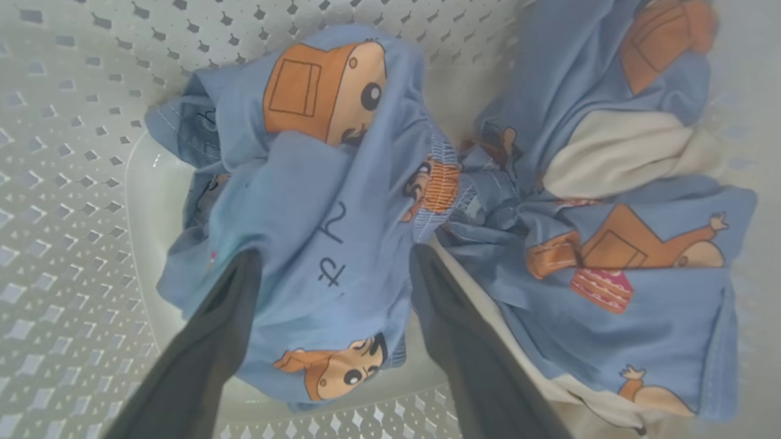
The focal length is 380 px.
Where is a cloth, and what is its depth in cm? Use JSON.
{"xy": [311, 139], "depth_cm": 11.6}
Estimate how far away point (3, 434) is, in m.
0.103
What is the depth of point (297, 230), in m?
0.104
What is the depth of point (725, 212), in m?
0.108
